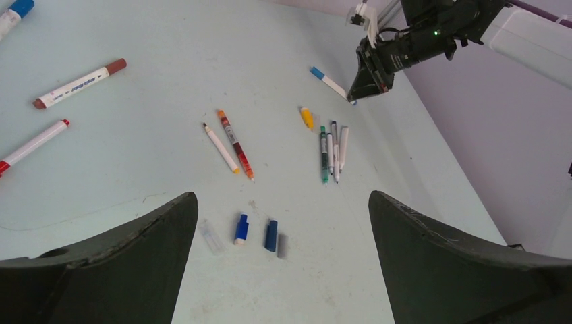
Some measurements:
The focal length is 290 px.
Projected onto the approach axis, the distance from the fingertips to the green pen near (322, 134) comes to 12 inches.
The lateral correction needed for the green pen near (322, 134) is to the right.
